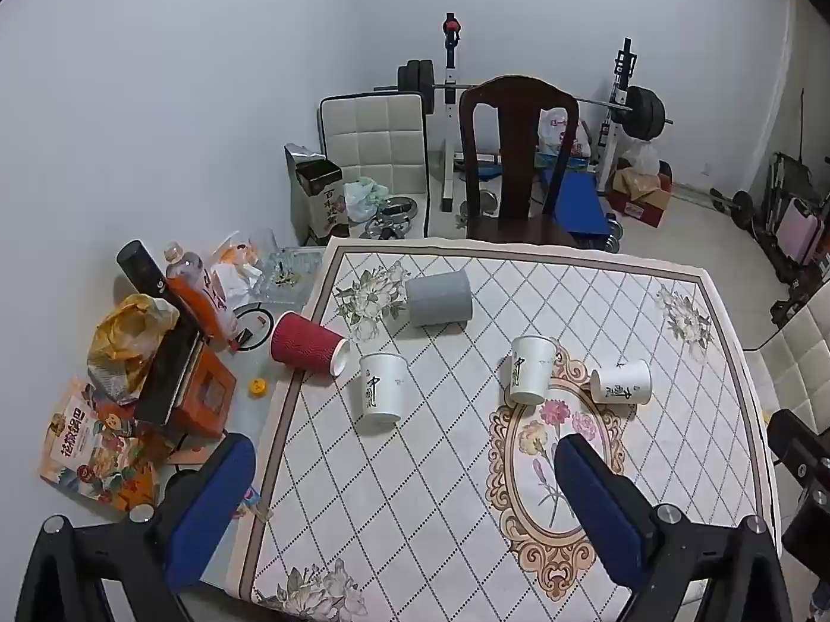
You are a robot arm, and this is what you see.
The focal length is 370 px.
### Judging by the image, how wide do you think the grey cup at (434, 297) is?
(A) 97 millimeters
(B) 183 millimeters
A

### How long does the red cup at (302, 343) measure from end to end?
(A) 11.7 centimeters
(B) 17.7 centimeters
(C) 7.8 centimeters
A

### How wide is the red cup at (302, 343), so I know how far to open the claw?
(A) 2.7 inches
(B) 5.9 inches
A

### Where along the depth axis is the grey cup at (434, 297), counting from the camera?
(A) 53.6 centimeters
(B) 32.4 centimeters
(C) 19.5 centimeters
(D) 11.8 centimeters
A

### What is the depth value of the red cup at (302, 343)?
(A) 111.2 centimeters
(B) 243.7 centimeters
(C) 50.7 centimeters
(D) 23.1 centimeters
C

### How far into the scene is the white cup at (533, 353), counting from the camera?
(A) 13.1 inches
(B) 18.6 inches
B

